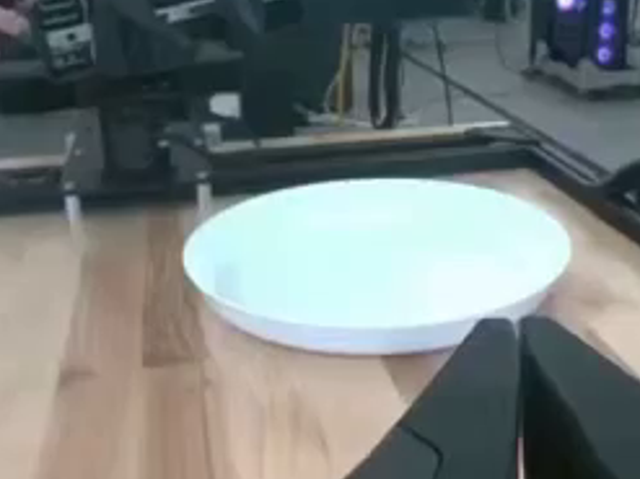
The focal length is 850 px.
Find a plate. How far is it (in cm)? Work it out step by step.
Position in the image: (356, 265)
Edges: (185, 266), (566, 266)
Span in the image = 566 - 185 = 381 px
True span ≈ 24.5 cm
Distance from the camera = focal length · true span / span in the image = 850 · 24.5 / 381 = 54.7 cm
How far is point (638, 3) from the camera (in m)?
4.979
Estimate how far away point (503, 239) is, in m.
0.628
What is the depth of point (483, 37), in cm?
568.9
